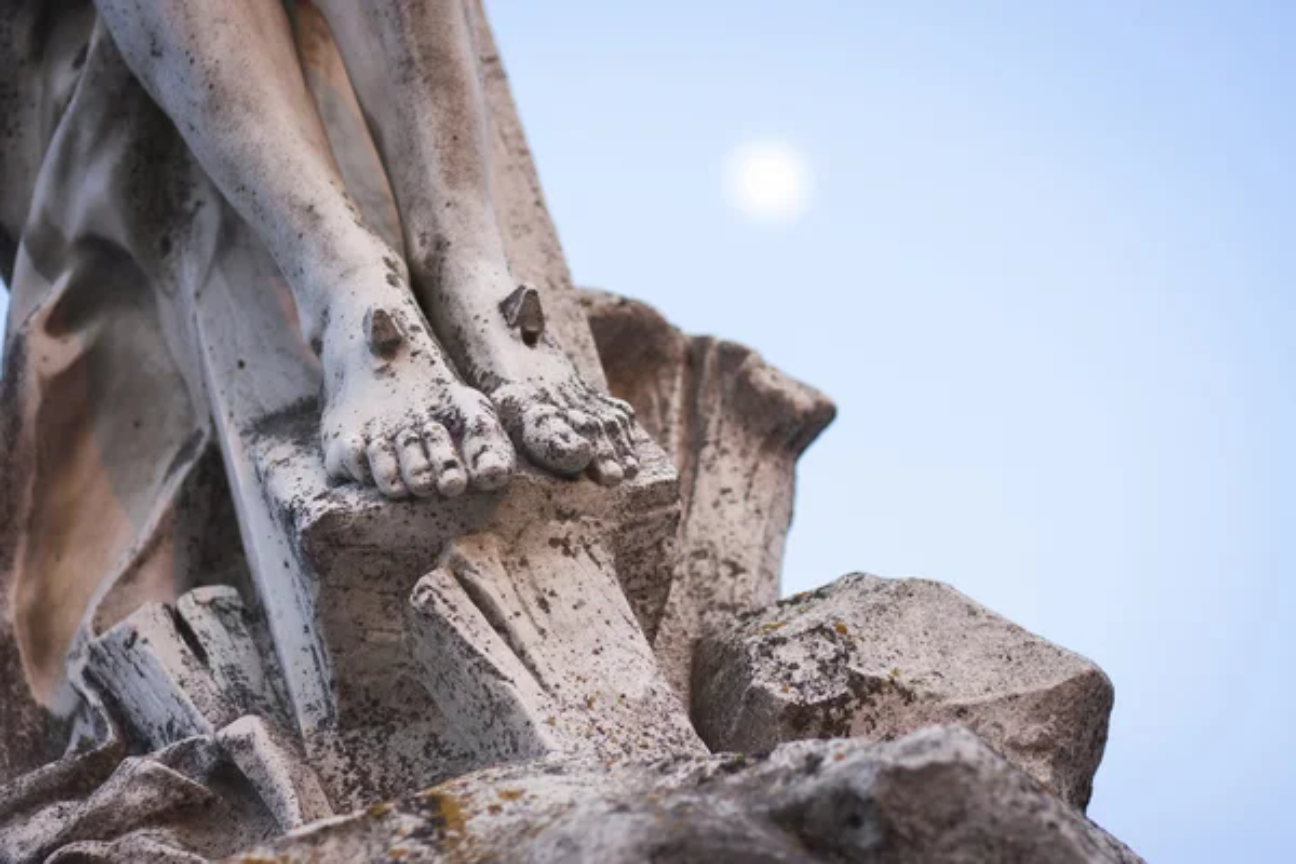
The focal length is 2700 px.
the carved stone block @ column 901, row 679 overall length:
0.5 metres
